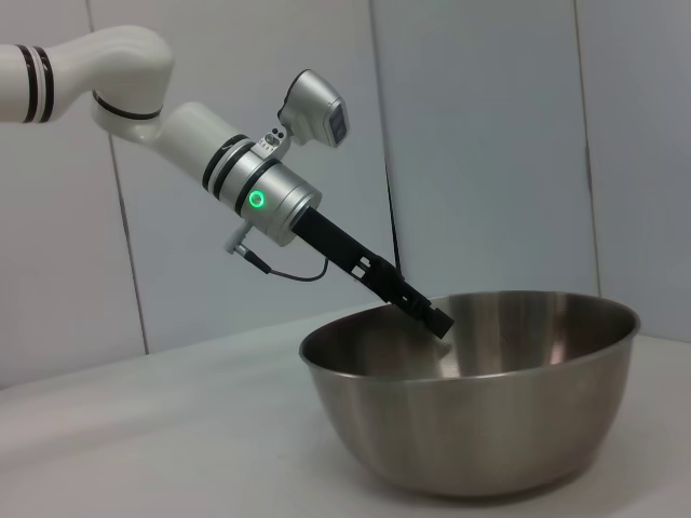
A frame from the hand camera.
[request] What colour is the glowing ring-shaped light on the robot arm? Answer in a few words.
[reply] Bright green.
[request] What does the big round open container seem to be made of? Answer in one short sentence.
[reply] It seems to be made of brushed metal, such as stainless steel.
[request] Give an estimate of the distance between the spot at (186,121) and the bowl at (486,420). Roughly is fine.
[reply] ~327 mm
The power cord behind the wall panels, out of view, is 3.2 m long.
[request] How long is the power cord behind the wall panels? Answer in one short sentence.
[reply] The power cord behind the wall panels is 3.2 m long.
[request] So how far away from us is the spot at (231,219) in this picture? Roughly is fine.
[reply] I'd estimate 857 mm.
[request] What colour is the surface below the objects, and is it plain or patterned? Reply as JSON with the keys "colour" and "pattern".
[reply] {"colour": "white", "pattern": "plain"}
